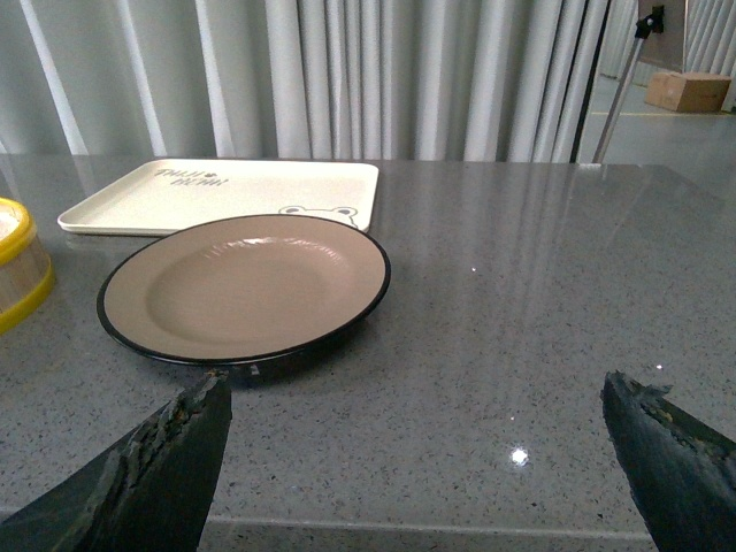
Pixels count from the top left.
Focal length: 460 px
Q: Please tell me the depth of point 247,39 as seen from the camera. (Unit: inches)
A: Approximately 29.1 in.
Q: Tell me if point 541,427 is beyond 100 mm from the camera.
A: Yes.
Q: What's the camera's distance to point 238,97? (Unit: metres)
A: Approximately 0.769 m.
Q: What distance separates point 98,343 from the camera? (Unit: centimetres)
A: Approximately 36.8 cm.
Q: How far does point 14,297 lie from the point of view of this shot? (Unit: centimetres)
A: Approximately 38.3 cm.
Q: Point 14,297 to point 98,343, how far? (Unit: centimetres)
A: Approximately 9.0 cm.
